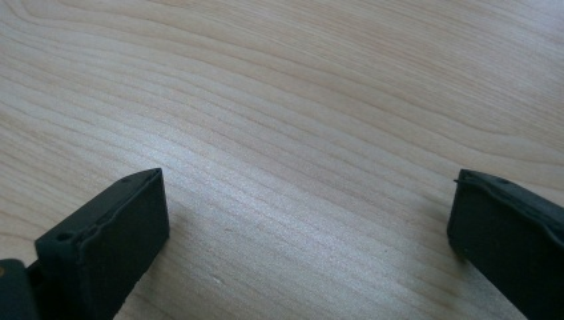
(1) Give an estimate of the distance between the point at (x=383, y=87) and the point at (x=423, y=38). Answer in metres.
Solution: My estimate is 0.039 metres.
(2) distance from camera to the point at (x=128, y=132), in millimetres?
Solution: 118 millimetres from the camera.
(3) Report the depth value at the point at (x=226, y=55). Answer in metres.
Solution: About 0.136 metres.
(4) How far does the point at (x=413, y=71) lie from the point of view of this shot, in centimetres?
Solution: About 13.1 centimetres.
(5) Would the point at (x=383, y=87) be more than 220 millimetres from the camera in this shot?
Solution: No
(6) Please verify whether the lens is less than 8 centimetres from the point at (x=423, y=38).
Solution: No
